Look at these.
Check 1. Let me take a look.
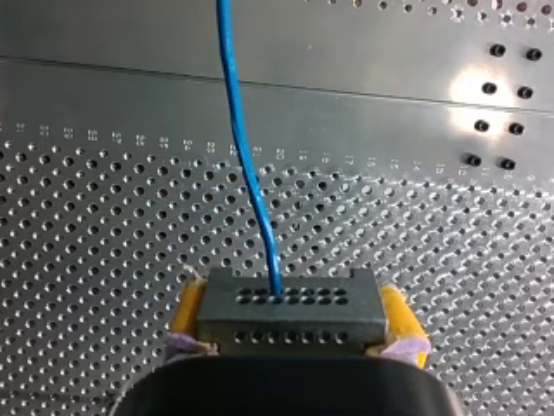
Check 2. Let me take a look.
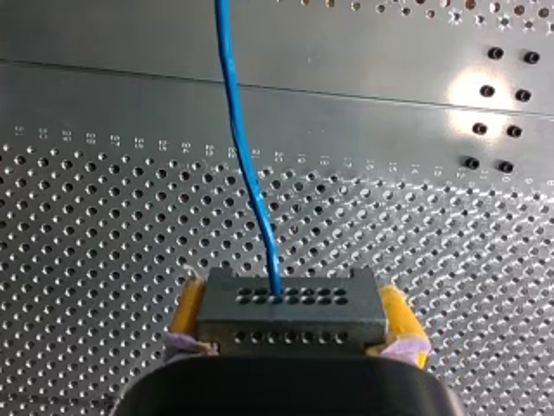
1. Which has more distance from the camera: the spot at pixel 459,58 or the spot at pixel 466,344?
the spot at pixel 466,344
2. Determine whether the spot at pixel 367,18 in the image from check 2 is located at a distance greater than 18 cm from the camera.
yes
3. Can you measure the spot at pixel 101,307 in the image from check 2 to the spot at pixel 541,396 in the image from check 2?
about 44.1 cm
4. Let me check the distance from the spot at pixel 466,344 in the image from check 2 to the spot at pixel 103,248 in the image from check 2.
about 35.6 cm
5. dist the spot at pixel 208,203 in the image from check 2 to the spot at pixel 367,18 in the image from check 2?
about 20.4 cm
